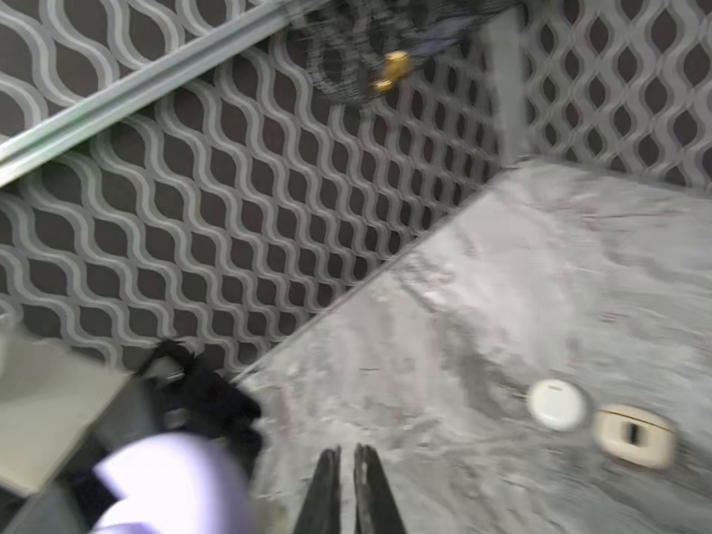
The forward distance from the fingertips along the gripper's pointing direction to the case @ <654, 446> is 0.153 m.
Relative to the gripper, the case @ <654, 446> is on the right.
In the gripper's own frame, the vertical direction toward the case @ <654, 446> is down.
